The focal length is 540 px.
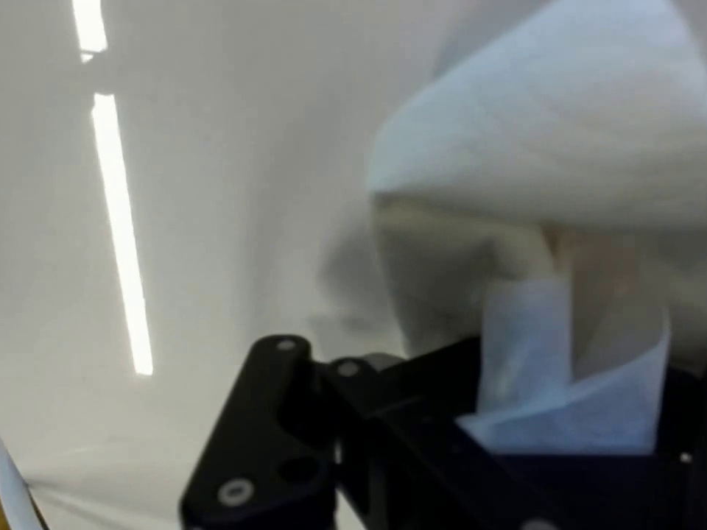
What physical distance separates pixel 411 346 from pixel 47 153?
0.322 feet

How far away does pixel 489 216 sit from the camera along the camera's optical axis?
12.2 cm

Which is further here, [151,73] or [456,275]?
[456,275]

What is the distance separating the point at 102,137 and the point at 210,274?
0.136ft

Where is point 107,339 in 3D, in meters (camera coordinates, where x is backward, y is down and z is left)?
(-0.168, 0.022, 0.073)

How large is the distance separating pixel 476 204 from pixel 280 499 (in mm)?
73

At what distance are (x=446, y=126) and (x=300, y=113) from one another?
30mm

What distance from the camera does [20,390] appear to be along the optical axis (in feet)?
0.637

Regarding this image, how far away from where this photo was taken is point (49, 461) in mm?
230

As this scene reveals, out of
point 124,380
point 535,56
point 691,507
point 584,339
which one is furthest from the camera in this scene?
point 124,380

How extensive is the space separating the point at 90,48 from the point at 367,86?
0.171ft

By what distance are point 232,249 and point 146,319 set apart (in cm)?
4.1

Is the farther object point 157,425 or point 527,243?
point 157,425

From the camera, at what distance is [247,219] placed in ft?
0.425

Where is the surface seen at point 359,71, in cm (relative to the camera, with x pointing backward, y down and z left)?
(-10.1, -3.6, -0.1)

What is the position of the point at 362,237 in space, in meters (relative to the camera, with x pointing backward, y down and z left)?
(-0.129, -0.007, -0.002)

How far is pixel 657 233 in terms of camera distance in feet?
0.388

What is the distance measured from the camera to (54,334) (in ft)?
0.558

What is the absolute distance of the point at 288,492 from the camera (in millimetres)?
83

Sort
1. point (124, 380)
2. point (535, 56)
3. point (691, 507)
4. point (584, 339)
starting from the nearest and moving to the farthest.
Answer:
point (691, 507) → point (535, 56) → point (584, 339) → point (124, 380)

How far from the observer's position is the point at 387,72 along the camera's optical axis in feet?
0.330

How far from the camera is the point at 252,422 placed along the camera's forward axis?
0.329ft

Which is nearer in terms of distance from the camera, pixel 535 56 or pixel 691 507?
pixel 691 507
